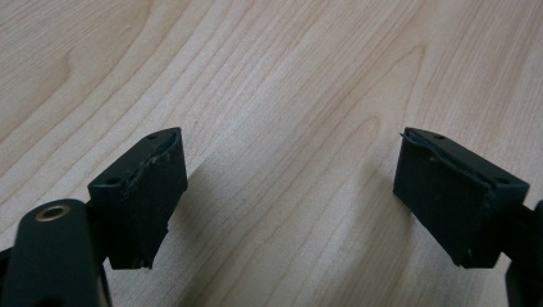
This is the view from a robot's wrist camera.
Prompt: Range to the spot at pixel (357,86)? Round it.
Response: about 12cm

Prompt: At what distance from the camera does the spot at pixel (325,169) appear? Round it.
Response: about 10cm

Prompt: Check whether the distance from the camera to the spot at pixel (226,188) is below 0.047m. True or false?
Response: false

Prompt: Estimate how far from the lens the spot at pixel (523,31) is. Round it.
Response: about 13cm

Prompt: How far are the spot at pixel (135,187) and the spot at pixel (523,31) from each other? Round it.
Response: about 18cm

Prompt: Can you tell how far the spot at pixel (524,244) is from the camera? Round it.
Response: about 6cm

